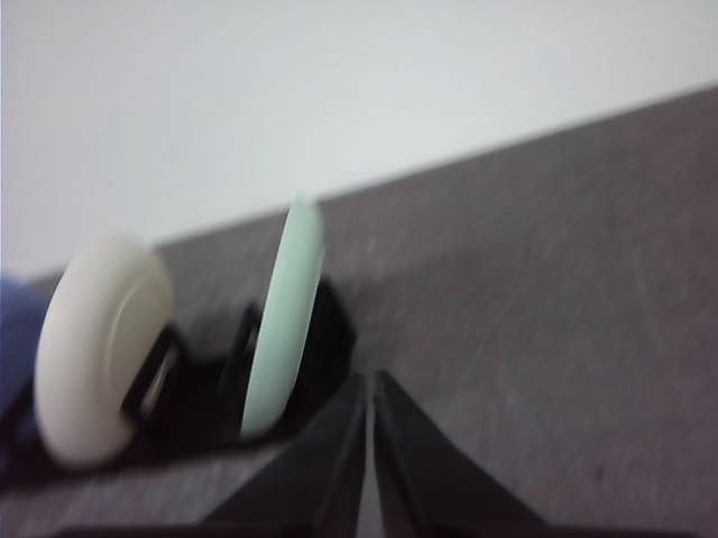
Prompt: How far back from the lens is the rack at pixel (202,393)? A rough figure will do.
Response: 504 mm

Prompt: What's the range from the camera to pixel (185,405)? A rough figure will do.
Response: 499 mm

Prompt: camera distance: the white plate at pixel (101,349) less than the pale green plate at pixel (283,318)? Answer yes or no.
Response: No

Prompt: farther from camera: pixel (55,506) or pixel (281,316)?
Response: Pixel (55,506)

